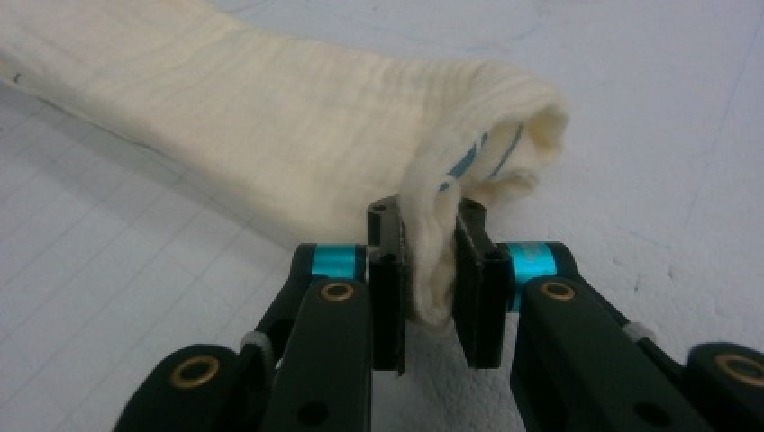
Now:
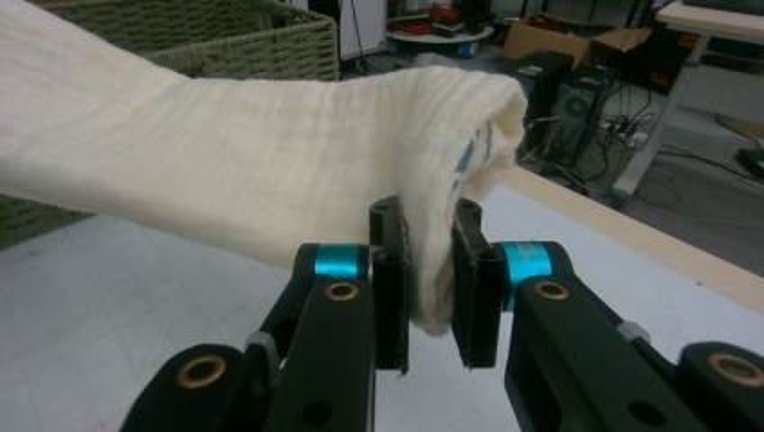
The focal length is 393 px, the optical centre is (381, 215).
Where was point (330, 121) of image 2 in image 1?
moved
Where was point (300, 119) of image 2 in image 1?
moved
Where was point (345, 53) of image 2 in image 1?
out of view
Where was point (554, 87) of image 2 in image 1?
out of view
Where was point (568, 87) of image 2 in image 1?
out of view
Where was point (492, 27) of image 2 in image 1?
out of view
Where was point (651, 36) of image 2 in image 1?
out of view
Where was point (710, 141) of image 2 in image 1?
out of view
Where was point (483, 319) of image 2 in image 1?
on the gripper
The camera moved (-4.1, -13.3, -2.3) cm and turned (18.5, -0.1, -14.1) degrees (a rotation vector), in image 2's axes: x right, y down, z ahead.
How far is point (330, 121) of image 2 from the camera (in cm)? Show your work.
Match in image 1: it moved, so can't triangulate
Depth by eye ≈ 13.1 cm
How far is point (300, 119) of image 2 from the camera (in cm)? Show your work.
Match in image 1: it moved, so can't triangulate
Depth by eye ≈ 13.5 cm
